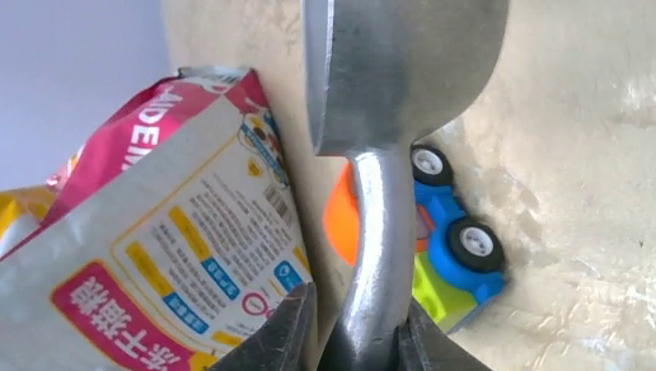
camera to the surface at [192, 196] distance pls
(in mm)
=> 349 millimeters
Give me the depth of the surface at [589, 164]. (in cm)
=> 18.8 centimeters
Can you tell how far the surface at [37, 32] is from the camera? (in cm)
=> 75.1 centimeters
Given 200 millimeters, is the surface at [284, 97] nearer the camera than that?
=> No
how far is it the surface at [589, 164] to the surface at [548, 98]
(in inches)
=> 1.1 inches
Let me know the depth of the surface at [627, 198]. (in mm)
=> 177 millimeters
